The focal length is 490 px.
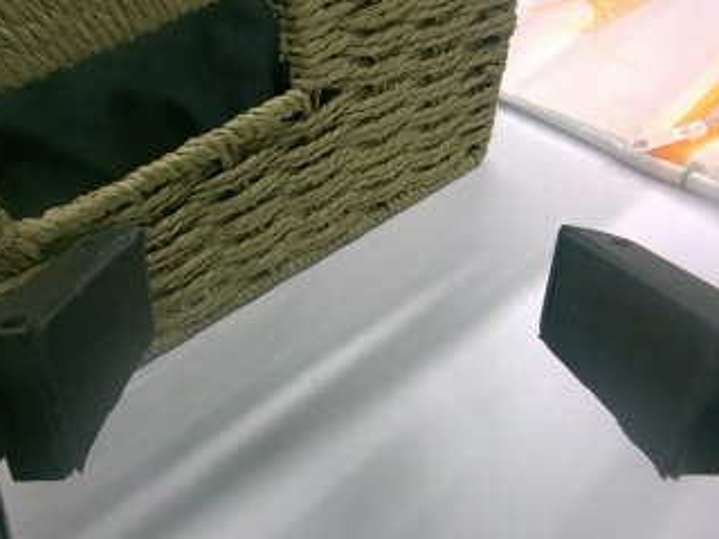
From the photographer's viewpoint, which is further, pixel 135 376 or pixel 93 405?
pixel 135 376

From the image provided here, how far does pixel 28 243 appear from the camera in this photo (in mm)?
106

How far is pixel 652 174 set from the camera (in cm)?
20.2

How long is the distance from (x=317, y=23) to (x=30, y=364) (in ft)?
0.337

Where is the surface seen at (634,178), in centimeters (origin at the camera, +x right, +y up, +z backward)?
(10.9, 3.6, -20.4)

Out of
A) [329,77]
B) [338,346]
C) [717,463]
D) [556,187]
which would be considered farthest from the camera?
[556,187]

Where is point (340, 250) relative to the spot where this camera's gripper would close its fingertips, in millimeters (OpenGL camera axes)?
(-3, 3, -81)

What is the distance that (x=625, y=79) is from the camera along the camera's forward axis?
9.59 inches

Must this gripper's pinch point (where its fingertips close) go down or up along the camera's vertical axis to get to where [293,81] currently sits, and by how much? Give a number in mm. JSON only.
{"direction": "up", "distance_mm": 46}

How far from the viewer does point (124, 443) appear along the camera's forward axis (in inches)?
5.64

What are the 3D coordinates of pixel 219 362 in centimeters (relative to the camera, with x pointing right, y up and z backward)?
(-4.7, -3.1, -16.0)

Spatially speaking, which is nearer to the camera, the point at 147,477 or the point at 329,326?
the point at 147,477

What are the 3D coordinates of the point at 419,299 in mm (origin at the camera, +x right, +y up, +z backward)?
(20, -11, -173)

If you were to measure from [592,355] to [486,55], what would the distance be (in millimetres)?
125

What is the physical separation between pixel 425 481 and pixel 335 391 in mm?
37

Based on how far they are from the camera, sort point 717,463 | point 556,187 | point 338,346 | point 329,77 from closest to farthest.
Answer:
point 717,463 < point 329,77 < point 338,346 < point 556,187

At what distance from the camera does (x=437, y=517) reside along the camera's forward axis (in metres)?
0.129

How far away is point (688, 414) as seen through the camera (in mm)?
71

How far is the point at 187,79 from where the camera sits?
0.168 meters

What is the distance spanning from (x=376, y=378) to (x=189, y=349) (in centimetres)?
6.4

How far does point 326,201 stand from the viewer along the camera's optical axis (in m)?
0.167

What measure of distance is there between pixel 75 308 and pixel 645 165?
0.689 feet

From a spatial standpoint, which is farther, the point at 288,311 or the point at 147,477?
the point at 288,311

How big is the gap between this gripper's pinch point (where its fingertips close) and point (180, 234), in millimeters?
56

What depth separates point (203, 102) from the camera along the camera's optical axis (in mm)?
168

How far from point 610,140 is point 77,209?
204 mm

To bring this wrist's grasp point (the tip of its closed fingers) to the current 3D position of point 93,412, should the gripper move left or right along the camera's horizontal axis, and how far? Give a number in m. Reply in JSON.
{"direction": "left", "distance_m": 0.039}
